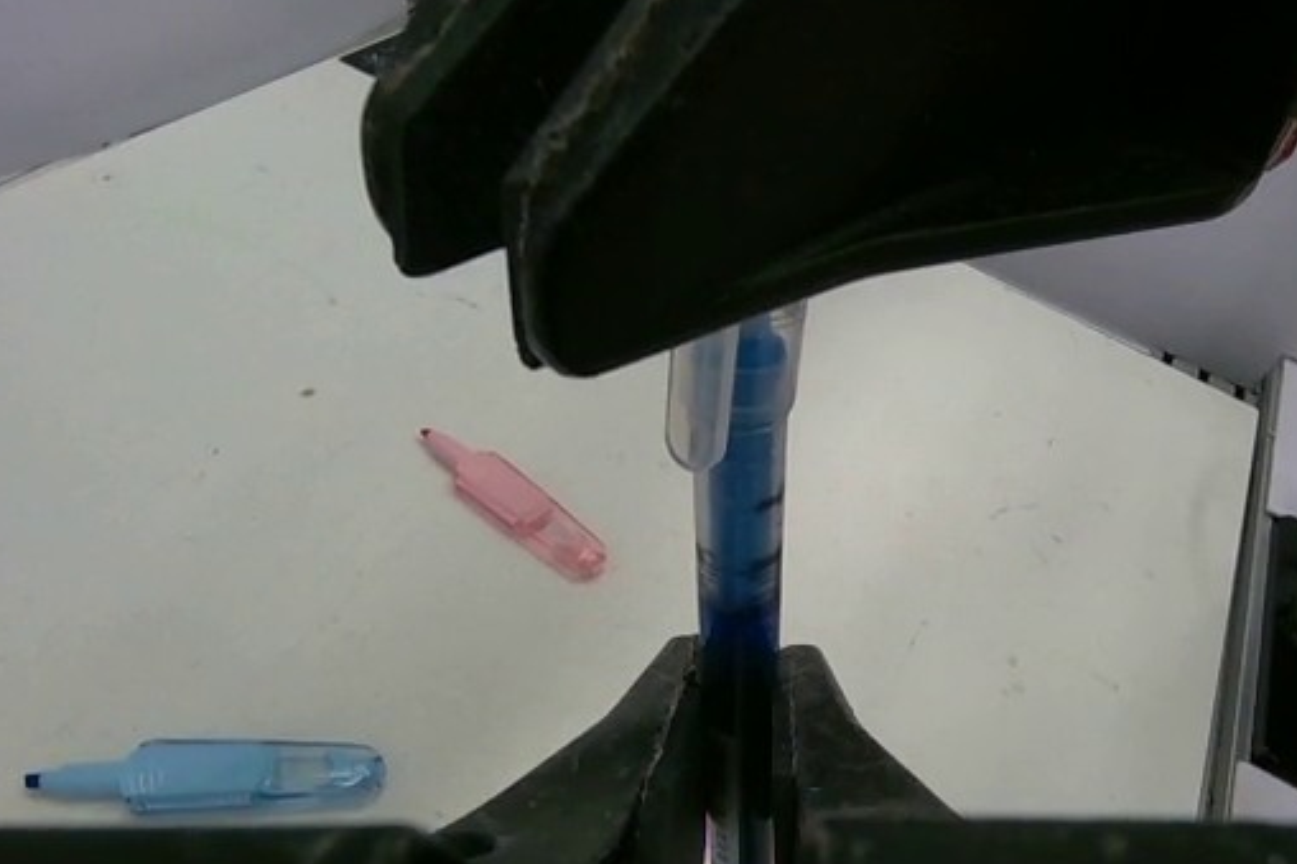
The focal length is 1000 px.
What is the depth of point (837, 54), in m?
0.068
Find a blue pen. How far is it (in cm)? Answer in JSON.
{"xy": [171, 773], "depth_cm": 35.1}
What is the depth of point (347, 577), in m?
0.436
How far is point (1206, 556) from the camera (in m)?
0.594
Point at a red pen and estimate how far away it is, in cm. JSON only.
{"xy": [487, 480], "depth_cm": 47.8}
